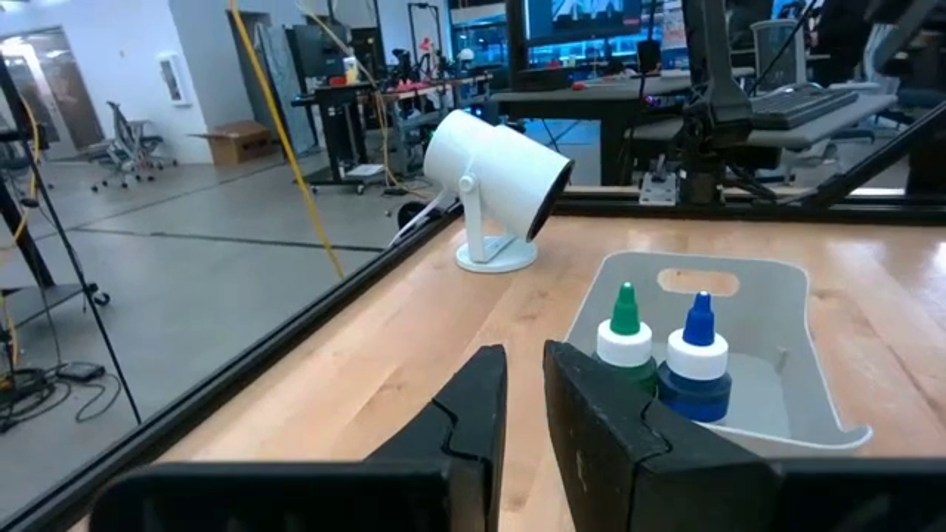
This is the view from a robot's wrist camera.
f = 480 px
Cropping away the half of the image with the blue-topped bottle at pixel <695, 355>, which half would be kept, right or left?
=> left
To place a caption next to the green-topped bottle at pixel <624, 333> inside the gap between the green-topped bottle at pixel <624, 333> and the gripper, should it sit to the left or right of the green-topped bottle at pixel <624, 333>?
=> left
